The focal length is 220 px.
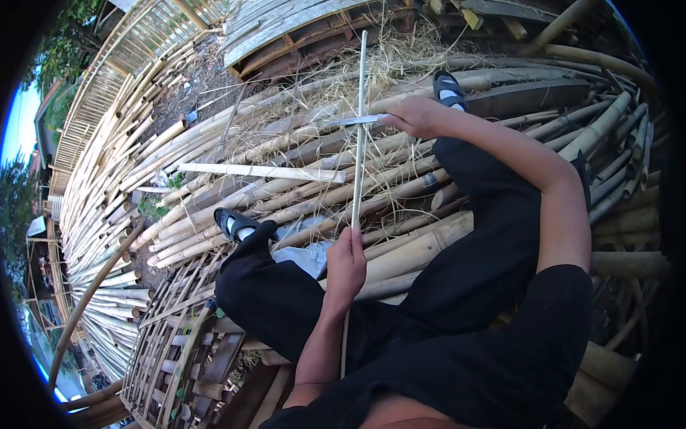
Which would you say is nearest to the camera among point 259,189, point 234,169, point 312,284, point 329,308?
point 329,308

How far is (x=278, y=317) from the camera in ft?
1.309

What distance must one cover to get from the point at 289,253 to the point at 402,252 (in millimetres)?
392

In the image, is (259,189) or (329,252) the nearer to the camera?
(329,252)

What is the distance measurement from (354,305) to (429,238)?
0.812ft

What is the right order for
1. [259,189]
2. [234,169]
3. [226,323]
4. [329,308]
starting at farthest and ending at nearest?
[234,169]
[259,189]
[226,323]
[329,308]

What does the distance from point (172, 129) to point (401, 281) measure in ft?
5.602

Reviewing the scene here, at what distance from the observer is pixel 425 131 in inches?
13.88

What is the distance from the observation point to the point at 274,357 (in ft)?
2.032

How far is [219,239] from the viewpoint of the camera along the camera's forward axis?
0.846 m

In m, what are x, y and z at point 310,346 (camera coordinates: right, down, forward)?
(-0.056, 0.238, 0.343)

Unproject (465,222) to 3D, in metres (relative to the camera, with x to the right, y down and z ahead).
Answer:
(0.316, 0.024, 0.505)

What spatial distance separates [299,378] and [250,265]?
0.786 ft

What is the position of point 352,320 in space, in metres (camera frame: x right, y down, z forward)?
(0.023, 0.247, 0.473)

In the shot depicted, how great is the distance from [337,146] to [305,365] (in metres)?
0.633

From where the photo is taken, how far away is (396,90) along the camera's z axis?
0.715 metres

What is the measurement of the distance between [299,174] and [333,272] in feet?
1.475

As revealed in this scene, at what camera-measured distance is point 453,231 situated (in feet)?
1.652

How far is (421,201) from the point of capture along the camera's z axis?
28.59 inches

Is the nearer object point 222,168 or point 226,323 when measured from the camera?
point 226,323

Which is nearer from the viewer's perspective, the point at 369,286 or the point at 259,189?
the point at 369,286

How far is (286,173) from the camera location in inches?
28.58

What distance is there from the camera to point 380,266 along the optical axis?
0.560 m
